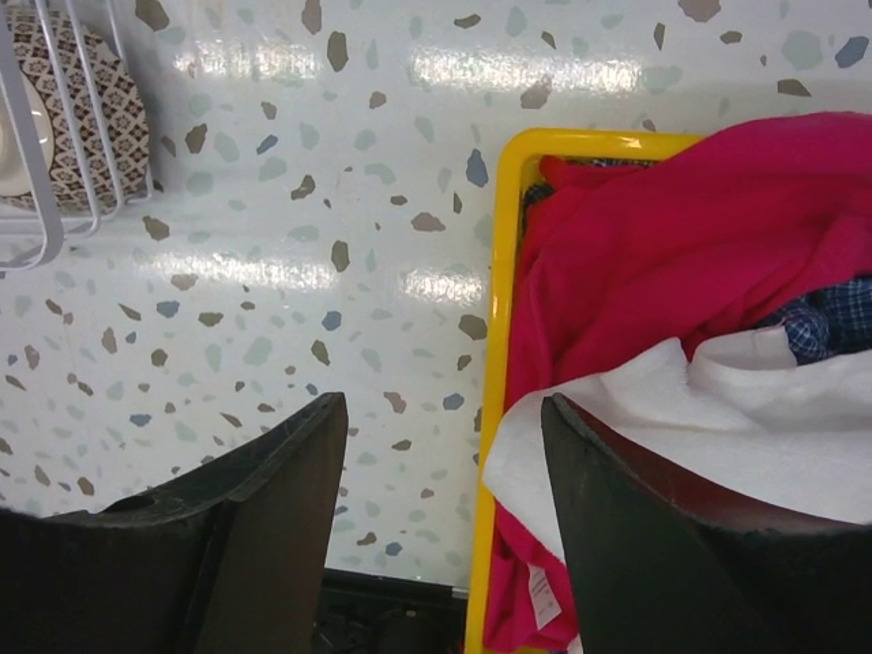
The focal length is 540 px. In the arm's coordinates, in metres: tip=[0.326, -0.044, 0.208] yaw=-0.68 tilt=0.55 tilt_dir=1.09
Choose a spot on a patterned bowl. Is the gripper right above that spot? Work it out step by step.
Patterned bowl: pixel (123, 108)
Where the gripper would land: (484, 259)
Offset right in the image ≈ -0.200 m
Offset up in the image ≈ 0.089 m
Image right, in the arm's axes = (cos(yaw), sin(yaw)) = (cos(-0.68), sin(-0.68)) = (0.778, -0.629)
Image up, in the arm's axes = (-sin(yaw), cos(yaw)) = (0.629, 0.778)
Move = offset right * image right + offset up * image up = -0.200 * (0.778, -0.629) + 0.089 * (0.629, 0.778) = (-0.100, 0.195) m
Goal = tip + move = (0.326, -0.044) + (-0.100, 0.195) = (0.226, 0.151) m
Length of the move = sqrt((-0.100)^2 + 0.195^2) = 0.219 m
Lined up (within 0.02 m)? 0.219 >= 0.02, so no
